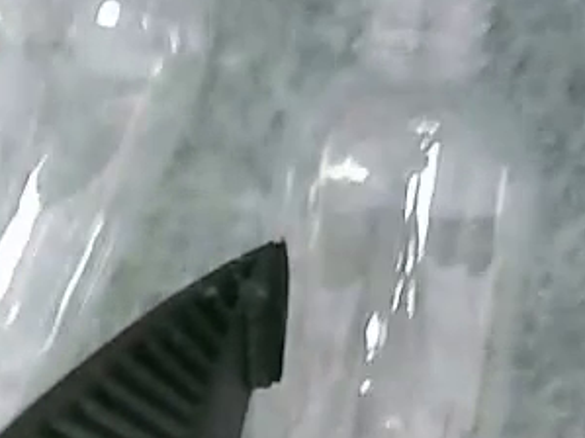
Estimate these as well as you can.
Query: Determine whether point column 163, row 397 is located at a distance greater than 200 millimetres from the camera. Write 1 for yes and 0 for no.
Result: 0
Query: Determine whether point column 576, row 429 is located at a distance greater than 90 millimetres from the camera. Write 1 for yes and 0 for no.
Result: 1
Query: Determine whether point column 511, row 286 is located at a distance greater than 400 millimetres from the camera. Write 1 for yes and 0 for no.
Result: 0
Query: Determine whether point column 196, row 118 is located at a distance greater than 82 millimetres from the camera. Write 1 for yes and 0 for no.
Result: 1
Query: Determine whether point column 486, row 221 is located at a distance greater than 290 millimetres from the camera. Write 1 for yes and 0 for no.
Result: 0
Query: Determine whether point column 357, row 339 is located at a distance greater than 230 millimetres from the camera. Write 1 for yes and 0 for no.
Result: 0
